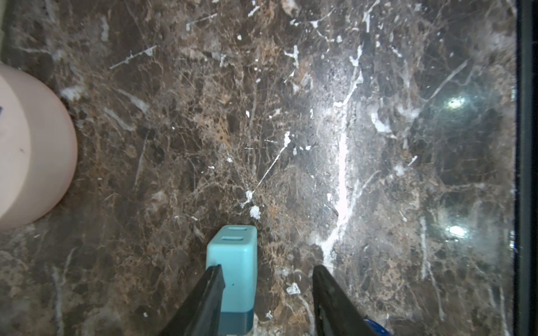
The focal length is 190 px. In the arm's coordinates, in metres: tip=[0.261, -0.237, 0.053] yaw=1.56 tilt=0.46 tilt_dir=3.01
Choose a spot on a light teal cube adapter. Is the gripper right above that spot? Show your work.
Light teal cube adapter: at (232, 247)
Where the gripper would land: (263, 237)
Error right in the picture ≈ -0.017 m
Error up in the picture ≈ 0.012 m (as if seen from straight overhead; perspective puts the point's pixel below the landing spot)
Picture right, in the arm's axes = (cos(yaw), sin(yaw)) = (cos(1.56), sin(1.56)) = (0.011, 1.000)
Picture up, in the arm's axes = (-sin(yaw), cos(yaw)) = (-1.000, 0.011)
Move = error right · picture right + error up · picture up = -0.017 · (0.011, 1.000) + 0.012 · (-1.000, 0.011) = (-0.012, -0.017) m
New position = tip + move = (0.261, -0.237) + (-0.012, -0.017) = (0.249, -0.254) m
Distance to move = √((-0.012)² + (-0.017)²) = 0.021 m
Lined up (within 0.02 m)? 0.021 ≥ 0.02, so no
